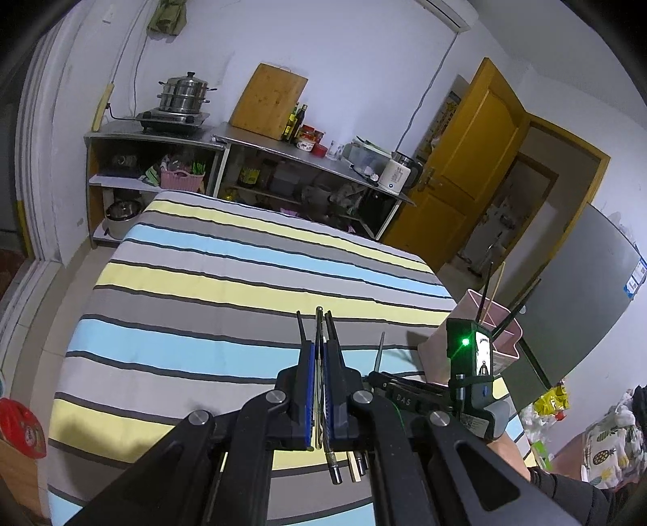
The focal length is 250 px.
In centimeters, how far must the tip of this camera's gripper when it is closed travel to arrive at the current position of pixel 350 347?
22.5

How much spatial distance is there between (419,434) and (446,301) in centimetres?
62.2

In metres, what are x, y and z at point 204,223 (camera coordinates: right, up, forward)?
(-0.216, 0.112, 0.420)

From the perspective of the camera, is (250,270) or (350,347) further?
(250,270)

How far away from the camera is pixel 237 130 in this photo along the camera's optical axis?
1.135 meters

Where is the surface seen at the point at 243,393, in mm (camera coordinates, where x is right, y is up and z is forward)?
(-80, -114, 232)

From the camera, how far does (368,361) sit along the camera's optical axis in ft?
1.103

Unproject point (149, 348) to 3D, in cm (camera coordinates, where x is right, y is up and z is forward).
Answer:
(-18.4, -7.0, 21.4)

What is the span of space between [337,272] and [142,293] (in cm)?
33.7

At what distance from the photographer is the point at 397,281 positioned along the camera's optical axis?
0.562 m

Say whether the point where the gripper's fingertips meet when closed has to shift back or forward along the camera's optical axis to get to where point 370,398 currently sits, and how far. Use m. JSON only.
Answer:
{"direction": "back", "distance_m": 0.054}

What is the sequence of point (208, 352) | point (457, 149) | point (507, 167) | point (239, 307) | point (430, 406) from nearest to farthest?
point (430, 406) → point (208, 352) → point (239, 307) → point (457, 149) → point (507, 167)

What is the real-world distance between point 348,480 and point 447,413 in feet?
0.691

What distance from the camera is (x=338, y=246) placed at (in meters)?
0.561

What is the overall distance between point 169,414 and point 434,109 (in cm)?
211.3

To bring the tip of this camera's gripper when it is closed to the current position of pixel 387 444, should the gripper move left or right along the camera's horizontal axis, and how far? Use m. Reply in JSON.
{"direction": "right", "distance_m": 0.019}

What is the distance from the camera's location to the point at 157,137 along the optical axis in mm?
757

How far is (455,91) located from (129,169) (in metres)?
2.222

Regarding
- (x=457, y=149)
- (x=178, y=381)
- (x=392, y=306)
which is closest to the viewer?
(x=178, y=381)

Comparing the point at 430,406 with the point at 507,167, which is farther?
the point at 507,167

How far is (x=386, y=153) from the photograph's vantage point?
1.331 meters

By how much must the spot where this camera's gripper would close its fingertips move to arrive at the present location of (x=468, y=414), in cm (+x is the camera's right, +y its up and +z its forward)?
(12.2, -7.4, 2.8)

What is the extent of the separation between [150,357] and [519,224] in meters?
4.367

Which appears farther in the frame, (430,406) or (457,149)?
(457,149)

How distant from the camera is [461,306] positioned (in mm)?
343

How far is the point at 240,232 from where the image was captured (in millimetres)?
446

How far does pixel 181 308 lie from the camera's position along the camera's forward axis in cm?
27.1
